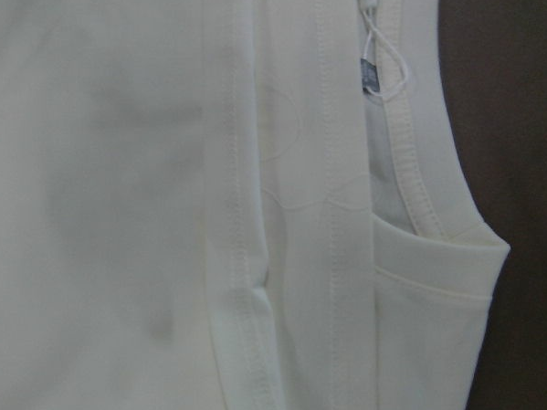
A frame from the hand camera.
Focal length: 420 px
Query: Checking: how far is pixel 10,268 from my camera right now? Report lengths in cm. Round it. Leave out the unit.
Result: 22
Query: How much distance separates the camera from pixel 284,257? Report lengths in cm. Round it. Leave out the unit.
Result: 20
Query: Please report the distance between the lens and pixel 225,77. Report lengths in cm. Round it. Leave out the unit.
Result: 22
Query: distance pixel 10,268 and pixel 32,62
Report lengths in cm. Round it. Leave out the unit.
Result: 12
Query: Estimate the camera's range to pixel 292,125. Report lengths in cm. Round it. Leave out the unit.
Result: 21
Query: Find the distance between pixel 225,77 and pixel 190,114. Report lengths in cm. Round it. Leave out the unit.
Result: 3
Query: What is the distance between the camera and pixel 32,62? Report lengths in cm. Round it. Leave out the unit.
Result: 24
